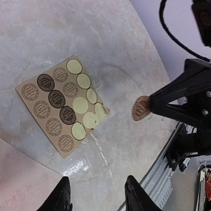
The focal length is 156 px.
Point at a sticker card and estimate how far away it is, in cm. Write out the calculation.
Position in the image: (62, 106)
Opposite edges: (45, 71), (86, 135)
Span in the image = sqrt((86 - 45)^2 + (135 - 71)^2) = 76 px
Actual span: about 11.3 cm
Depth = focal length * actual span / span in the image = 156 * 11.3 / 76 = 23.2 cm
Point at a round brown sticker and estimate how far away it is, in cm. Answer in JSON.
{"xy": [141, 108], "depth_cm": 14.0}
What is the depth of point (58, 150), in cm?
19.8
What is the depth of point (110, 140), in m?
0.264
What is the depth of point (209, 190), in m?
0.572
